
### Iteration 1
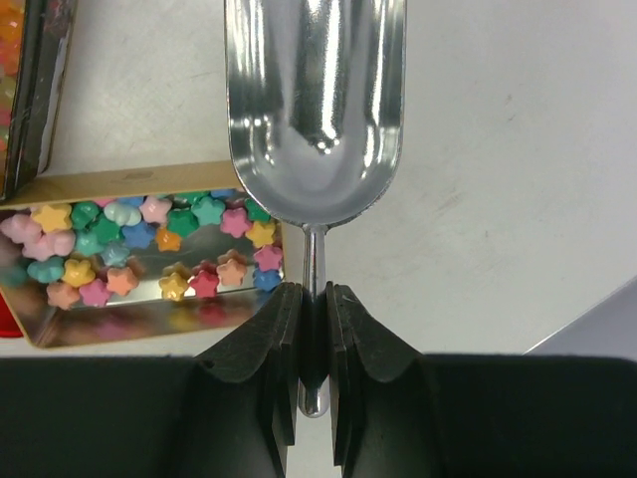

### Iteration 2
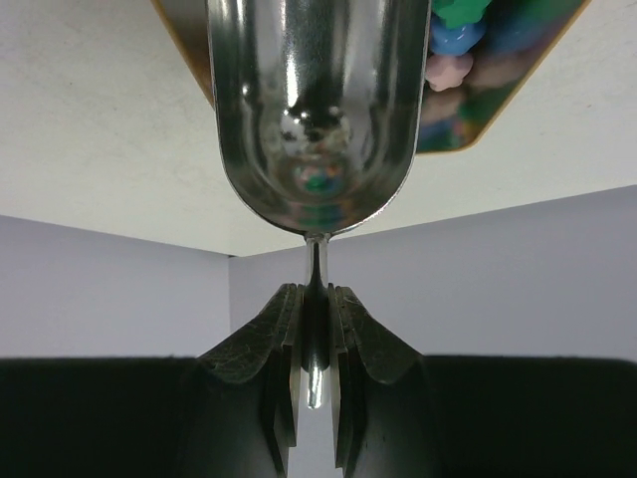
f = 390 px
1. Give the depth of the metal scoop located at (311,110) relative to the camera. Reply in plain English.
Approximately 4.4 inches.
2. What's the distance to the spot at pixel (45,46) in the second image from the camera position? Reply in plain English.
Roughly 6.9 inches from the viewpoint.
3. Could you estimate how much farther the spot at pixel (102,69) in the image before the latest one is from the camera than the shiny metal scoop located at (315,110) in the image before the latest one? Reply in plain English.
It's 4.8 inches deeper.
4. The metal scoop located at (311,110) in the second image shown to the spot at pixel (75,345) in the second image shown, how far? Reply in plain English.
roughly 19.9 inches
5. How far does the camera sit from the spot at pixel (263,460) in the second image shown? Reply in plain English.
2.5 inches from the camera.
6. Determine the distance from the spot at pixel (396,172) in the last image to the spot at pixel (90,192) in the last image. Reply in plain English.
~12.9 inches
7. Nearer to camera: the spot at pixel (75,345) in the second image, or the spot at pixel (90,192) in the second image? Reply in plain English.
The spot at pixel (90,192) in the second image is nearer.
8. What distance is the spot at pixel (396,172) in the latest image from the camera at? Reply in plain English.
I'd estimate 4.5 inches.
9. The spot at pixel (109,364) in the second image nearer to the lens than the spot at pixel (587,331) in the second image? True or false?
true
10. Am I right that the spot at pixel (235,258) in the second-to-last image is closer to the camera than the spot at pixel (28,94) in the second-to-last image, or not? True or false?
false
